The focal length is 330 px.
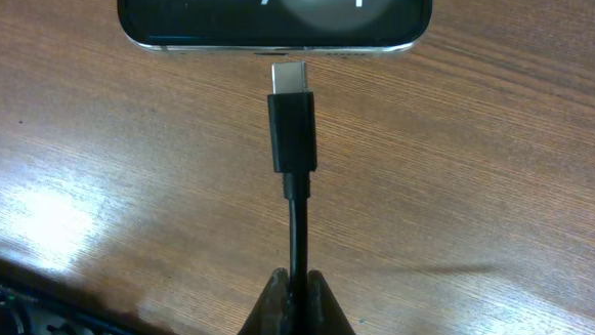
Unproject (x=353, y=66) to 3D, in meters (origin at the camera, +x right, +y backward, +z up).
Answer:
(0.051, -0.299, 0.092)

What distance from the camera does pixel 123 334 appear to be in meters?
0.329

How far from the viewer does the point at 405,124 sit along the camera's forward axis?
0.958ft

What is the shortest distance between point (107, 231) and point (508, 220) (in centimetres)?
38.1

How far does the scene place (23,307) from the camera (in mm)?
326

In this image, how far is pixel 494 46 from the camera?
27.8 cm

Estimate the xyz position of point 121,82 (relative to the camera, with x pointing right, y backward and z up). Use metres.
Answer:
(-0.179, -0.338, 0.087)

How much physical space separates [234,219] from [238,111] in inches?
4.09

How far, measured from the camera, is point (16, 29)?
0.359 metres

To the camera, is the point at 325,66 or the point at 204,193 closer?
the point at 325,66

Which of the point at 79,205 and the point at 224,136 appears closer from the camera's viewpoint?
the point at 224,136

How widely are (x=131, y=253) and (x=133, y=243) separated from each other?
1.1cm

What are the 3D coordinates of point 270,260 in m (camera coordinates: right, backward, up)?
(-0.025, -0.314, -0.088)

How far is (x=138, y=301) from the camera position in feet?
1.110

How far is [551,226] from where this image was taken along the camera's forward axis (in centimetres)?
27.3

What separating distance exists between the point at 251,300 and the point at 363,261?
0.370 feet

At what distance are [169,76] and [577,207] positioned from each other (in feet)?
1.259

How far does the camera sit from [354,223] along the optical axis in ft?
0.986

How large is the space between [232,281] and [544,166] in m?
0.294

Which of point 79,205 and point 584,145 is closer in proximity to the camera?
point 584,145

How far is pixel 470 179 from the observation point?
0.283 meters
